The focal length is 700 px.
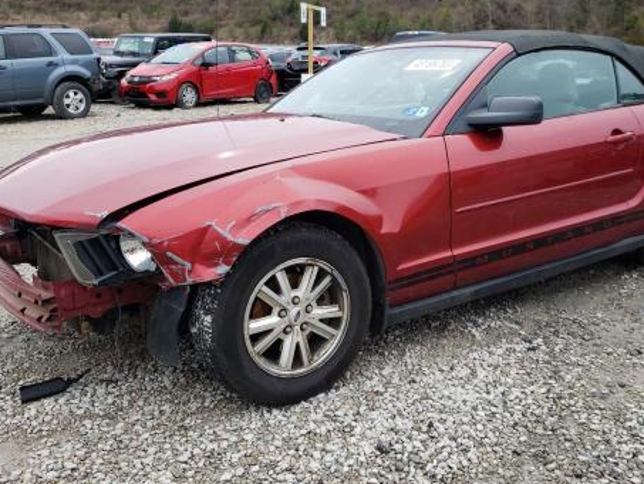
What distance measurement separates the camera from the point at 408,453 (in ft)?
8.53

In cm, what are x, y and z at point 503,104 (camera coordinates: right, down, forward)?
(83, -63, 317)

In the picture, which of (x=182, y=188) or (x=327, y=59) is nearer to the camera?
(x=182, y=188)

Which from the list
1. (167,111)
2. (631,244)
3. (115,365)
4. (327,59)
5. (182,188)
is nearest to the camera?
(182,188)

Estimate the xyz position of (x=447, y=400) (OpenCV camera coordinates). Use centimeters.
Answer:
(53, 67, 295)

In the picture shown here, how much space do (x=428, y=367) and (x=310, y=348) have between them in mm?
596

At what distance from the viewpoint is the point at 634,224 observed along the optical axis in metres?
4.06

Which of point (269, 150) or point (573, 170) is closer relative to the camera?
point (269, 150)

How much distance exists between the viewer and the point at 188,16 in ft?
253

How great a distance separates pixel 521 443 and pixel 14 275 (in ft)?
7.18

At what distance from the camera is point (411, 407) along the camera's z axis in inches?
114

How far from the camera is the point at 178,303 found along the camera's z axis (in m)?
2.67

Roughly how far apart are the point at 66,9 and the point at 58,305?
278 feet

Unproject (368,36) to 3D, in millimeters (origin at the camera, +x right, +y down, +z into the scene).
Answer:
(4788, -20918, 71221)

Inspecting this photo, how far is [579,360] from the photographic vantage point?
3277 mm

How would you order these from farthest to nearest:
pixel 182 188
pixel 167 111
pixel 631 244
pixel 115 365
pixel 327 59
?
pixel 327 59 → pixel 167 111 → pixel 631 244 → pixel 115 365 → pixel 182 188

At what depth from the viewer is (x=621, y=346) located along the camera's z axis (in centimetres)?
342

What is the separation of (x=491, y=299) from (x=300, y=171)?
1679mm

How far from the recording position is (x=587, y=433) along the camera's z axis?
8.81 feet

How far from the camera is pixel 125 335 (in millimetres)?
3603

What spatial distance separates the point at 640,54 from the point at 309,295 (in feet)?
9.36

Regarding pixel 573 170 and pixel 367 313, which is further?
pixel 573 170

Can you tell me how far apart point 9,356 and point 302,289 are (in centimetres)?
158
